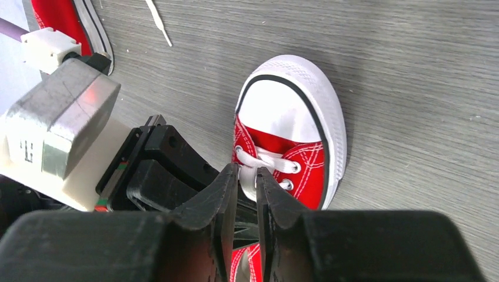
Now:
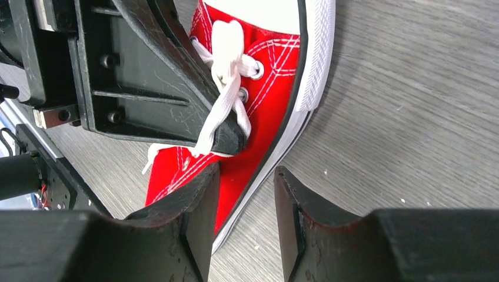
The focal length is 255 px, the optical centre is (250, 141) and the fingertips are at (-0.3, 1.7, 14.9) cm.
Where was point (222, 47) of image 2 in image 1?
[265, 156]
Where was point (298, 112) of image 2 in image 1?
[332, 185]
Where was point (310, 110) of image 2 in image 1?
[340, 178]
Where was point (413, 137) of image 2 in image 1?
[423, 184]
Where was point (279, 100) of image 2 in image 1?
[316, 183]
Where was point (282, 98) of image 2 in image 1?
[318, 181]
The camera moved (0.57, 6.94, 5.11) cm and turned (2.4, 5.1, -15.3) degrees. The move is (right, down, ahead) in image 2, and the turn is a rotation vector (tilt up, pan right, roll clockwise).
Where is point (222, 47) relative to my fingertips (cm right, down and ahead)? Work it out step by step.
In image 1: (265, 156)
Lens distortion: small
Without the rotation = (265, 156) rotated by (-2.4, -5.1, 15.3) degrees = (237, 167)
Parallax in y = 167 - 47 = 120 px
Pixels from centre = 167 - 141 = 26 px
Depth = (focal length * move down - pixels from centre * move ahead) / parallax = (255 * 6.94 - 26 * 5.11) / 120 = (1769.7 - 132.86) / 120 = 1636.84 / 120 = 13.6 cm
Right of the camera = (x - centre x) * depth / focal length = (222 - 250) * 13.6 / 255 = -1.5 cm
Down from the camera = (y - centre y) * depth / focal length = (47 - 141) * 13.6 / 255 = -5.0 cm
From the fingertips = (right, down, depth) - fingertips = (-1.5, -5.0, 13.6) - (-0.3, 1.7, 14.9) = (-1.2, -6.7, -1.3) cm
Is that point where the fingertips would close? no
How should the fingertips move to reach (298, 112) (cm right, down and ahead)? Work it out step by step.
In image 1: (332, 185)
Lens distortion: small
Without the rotation = (332, 185) rotated by (-2.4, -5.1, 15.3) degrees = (293, 212)
Parallax in y = 212 - 112 = 100 px
Pixels from centre = 212 - 141 = 71 px
Depth = (focal length * move down - pixels from centre * move ahead) / parallax = (255 * 6.94 - 71 * 5.11) / 100 = (1769.7 - 362.81) / 100 = 1406.89 / 100 = 14.1 cm
Right of the camera = (x - centre x) * depth / focal length = (298 - 250) * 14.1 / 255 = 2.7 cm
Down from the camera = (y - centre y) * depth / focal length = (112 - 141) * 14.1 / 255 = -1.6 cm
From the fingertips = (right, down, depth) - fingertips = (2.7, -1.6, 14.1) - (-0.3, 1.7, 14.9) = (3.0, -3.3, -0.8) cm
Is that point where the fingertips would close? no
